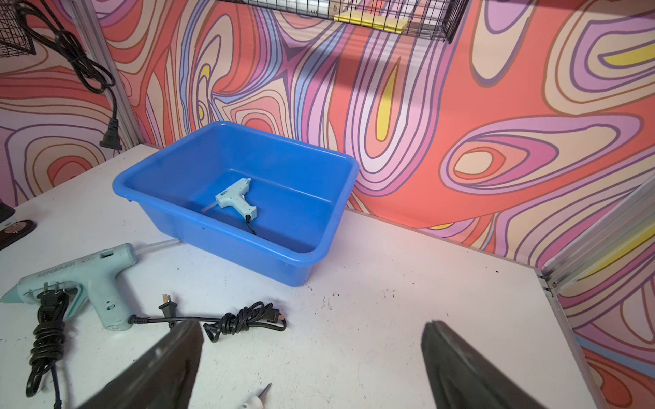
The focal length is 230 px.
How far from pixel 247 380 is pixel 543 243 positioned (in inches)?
25.62

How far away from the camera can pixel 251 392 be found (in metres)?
0.312

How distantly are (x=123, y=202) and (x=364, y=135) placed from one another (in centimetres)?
57.8

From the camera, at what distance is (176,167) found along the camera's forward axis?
511 mm

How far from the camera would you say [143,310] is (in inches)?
14.69

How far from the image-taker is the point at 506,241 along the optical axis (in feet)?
1.771

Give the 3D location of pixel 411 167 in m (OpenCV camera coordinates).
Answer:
(0.218, -0.079, 0.525)

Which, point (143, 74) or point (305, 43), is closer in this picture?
point (305, 43)

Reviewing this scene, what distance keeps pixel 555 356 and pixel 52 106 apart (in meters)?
1.162

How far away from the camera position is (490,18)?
0.356m

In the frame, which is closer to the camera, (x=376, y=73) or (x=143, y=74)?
(x=376, y=73)

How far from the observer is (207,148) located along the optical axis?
59.2 cm

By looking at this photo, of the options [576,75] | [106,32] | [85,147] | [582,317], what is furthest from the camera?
[85,147]

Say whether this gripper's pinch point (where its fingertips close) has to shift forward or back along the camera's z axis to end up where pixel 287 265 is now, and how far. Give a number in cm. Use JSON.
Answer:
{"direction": "forward", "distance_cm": 27.5}

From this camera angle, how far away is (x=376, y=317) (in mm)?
405

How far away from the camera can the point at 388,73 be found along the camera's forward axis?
44.4cm

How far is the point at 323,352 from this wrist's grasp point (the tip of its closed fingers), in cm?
30.9

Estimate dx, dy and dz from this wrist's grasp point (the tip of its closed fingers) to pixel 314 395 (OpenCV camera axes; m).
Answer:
(-0.004, 0.196, 0.221)

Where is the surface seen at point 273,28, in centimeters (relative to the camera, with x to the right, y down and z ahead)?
(-8.7, -33.4, 46.8)

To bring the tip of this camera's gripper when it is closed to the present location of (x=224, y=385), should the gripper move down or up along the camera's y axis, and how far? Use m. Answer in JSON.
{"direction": "down", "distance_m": 0.181}

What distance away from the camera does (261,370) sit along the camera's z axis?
331mm

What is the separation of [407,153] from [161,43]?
0.641 metres

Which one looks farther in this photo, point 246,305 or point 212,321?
point 246,305

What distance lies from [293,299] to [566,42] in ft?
1.871

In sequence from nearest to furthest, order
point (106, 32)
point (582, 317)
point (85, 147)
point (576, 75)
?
point (576, 75) < point (582, 317) < point (106, 32) < point (85, 147)

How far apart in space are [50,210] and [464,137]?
2.903 ft

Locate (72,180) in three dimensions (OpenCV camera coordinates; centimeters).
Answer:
(-61.1, -5.6, 57.2)
